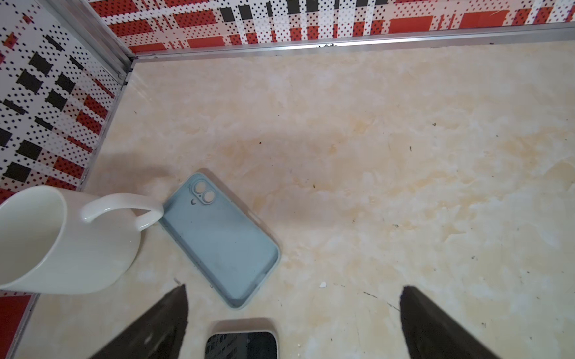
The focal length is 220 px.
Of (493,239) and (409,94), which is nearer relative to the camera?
(493,239)

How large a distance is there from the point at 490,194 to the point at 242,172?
11.42 inches

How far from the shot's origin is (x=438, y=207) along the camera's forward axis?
0.803 ft

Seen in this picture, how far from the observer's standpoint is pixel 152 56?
426 millimetres

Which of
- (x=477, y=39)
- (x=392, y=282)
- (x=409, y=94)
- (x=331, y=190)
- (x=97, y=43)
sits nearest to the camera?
(x=392, y=282)

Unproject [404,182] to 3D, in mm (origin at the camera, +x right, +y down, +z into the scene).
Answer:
(139, 3, 259)

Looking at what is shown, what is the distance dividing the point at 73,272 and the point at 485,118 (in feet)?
1.559

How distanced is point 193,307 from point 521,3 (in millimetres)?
612

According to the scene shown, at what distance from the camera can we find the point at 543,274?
0.211 metres

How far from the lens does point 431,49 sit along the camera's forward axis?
0.327 m

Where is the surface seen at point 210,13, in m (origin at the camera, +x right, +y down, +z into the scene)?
(-0.126, -0.256, 0.365)

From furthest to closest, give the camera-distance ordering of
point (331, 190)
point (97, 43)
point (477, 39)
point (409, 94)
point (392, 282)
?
point (97, 43) > point (477, 39) > point (409, 94) > point (331, 190) > point (392, 282)

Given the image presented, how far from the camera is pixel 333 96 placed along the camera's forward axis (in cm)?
31.8

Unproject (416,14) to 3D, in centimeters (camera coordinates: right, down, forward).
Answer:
(21.3, -25.5, 35.6)

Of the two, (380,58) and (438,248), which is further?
(380,58)

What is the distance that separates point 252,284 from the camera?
240mm

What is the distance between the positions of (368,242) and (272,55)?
30.5 cm

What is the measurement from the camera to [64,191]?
0.211 m

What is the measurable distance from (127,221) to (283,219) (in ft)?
0.565

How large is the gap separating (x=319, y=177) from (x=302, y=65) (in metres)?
0.180

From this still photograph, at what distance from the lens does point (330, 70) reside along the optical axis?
33.6 cm

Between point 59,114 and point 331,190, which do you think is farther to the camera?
point 59,114

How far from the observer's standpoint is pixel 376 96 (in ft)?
1.010
